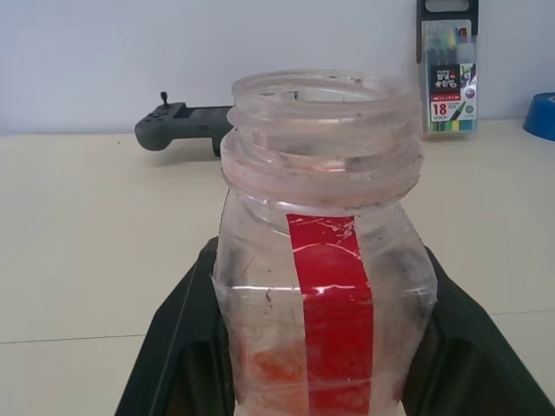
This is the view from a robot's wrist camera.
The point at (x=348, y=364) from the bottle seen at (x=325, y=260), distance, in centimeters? About 2.0 centimeters
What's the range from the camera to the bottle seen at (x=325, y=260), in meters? About 0.061 meters
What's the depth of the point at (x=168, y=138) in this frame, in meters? About 0.379 meters
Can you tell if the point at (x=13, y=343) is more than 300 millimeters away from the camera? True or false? False
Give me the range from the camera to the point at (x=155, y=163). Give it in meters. About 0.407 meters
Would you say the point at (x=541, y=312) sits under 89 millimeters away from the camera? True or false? False
